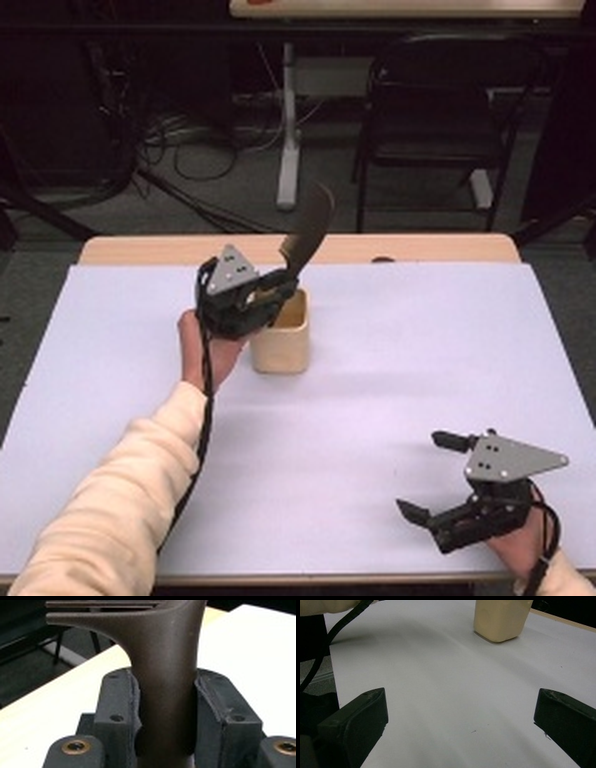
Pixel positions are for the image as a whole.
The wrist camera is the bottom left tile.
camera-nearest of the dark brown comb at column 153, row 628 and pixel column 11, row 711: the dark brown comb at column 153, row 628
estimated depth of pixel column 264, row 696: 0.348 m
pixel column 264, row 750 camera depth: 0.073 m
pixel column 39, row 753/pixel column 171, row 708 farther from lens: pixel column 39, row 753
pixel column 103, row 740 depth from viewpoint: 0.078 m
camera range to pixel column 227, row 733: 0.078 m
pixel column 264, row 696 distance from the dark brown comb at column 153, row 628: 0.281 m
